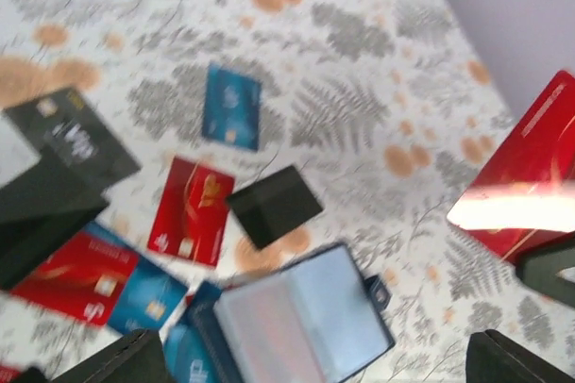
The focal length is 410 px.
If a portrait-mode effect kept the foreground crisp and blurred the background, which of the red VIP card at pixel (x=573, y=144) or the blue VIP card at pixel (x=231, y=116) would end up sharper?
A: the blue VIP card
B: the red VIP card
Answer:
B
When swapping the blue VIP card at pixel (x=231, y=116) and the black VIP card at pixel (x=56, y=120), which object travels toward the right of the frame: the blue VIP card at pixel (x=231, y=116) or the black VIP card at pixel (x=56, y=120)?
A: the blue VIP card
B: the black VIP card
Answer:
B
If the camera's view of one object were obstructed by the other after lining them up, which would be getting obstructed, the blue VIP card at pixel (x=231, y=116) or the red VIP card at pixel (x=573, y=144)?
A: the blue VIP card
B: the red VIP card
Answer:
A
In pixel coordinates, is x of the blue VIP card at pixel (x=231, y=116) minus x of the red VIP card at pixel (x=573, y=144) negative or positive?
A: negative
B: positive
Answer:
A
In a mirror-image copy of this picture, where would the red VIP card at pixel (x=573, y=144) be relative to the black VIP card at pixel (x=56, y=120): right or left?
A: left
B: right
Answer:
A
